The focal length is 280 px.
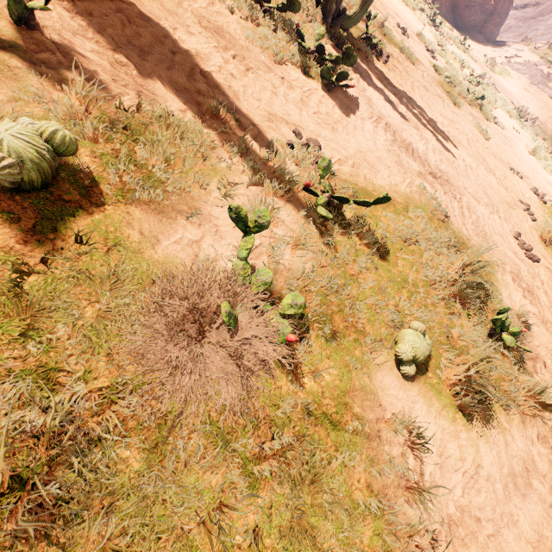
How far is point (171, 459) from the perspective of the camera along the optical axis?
1.29 m

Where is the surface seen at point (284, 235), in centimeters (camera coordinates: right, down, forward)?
(7, -34, 229)

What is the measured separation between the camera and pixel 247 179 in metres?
2.48

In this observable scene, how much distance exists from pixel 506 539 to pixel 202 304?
9.18ft

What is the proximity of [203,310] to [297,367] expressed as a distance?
0.79m

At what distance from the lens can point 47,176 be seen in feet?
4.66

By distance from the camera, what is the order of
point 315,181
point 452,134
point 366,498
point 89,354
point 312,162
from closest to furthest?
point 89,354 < point 366,498 < point 315,181 < point 312,162 < point 452,134

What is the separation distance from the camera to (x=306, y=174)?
2957mm

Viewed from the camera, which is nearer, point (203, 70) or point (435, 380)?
point (435, 380)

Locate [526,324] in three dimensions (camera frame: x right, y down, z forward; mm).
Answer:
(3321, 646, 3658)

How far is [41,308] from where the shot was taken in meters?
1.23

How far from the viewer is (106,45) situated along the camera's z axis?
237 cm

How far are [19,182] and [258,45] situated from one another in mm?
3868

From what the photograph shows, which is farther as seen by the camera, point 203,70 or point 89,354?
point 203,70

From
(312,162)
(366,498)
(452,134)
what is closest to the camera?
(366,498)

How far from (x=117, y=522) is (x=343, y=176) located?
3413 millimetres

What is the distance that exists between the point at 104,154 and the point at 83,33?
1433mm

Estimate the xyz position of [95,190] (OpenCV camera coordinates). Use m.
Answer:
(-1.10, -0.52, 1.67)

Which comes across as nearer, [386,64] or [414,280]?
[414,280]

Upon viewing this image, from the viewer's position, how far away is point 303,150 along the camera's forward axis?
9.72 ft

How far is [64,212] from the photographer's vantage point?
4.88 feet

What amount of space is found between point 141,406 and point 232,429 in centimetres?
50

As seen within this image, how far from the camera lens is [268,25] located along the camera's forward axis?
4230mm
